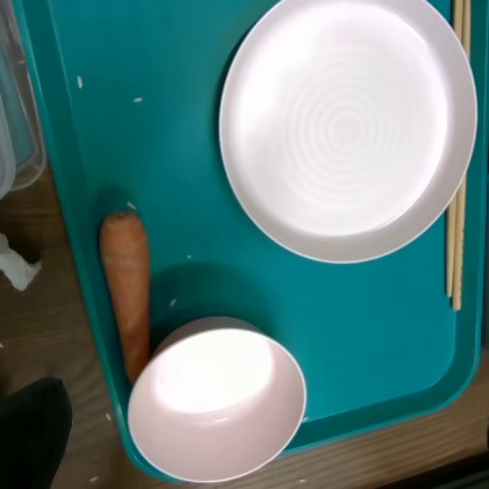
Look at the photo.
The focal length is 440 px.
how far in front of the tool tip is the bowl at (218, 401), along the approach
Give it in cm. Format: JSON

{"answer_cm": 17.9}

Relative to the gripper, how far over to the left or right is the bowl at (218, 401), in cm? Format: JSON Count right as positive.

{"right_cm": -4.7}

